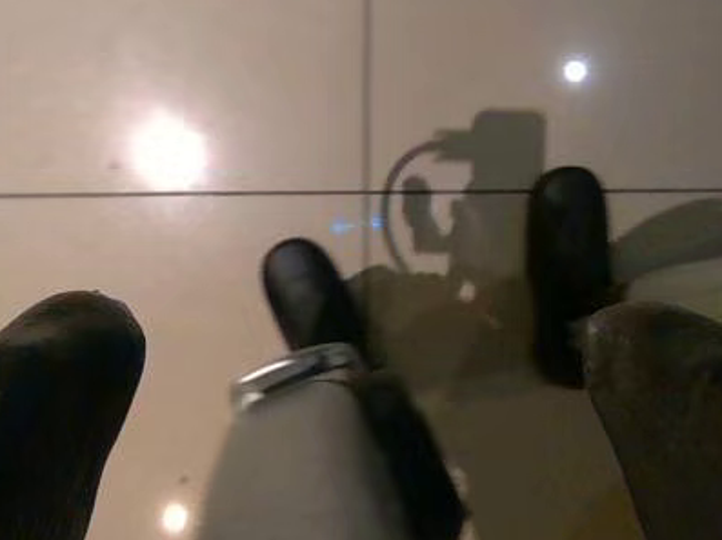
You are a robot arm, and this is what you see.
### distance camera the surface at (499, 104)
623 mm or so.

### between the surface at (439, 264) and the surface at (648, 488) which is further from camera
I'd go with the surface at (439, 264).

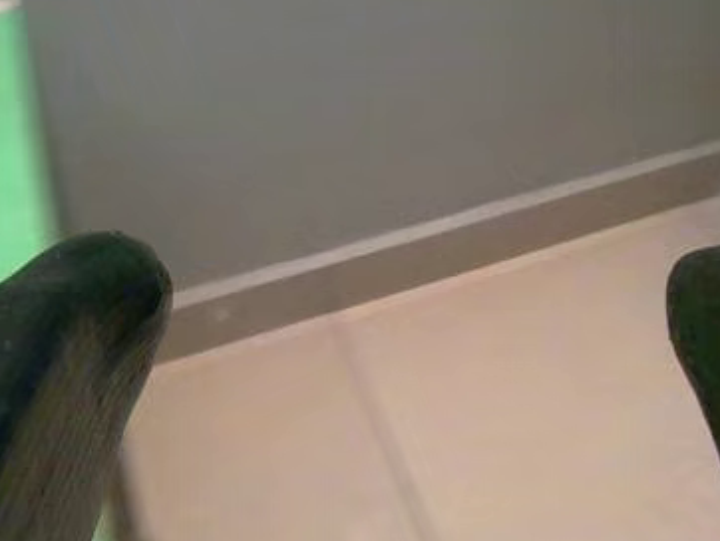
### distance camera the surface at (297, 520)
886 mm or so.

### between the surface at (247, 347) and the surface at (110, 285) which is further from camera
I'd go with the surface at (247, 347).

